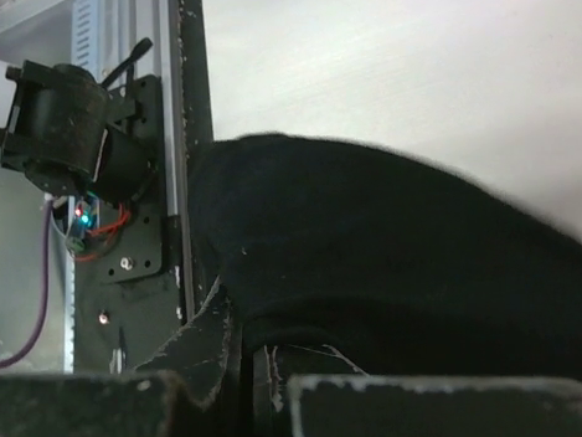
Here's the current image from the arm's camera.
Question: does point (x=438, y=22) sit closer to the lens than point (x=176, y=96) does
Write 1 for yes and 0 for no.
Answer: 1

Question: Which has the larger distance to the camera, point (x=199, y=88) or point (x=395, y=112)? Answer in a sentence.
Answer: Ranking point (x=199, y=88) and point (x=395, y=112) by depth, the farther comes out as point (x=199, y=88).

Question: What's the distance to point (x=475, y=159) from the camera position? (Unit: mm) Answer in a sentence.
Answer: Point (x=475, y=159) appears at a camera distance of 383 mm.

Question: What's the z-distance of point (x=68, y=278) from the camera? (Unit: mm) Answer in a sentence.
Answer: Seen from the camera, point (x=68, y=278) lies at a depth of 495 mm.

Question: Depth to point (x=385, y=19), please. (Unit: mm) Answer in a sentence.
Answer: The z-distance from the camera to point (x=385, y=19) is 439 mm.

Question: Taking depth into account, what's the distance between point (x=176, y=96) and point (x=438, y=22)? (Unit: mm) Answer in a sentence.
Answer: Point (x=438, y=22) lies at a distance from point (x=176, y=96) of about 243 mm.

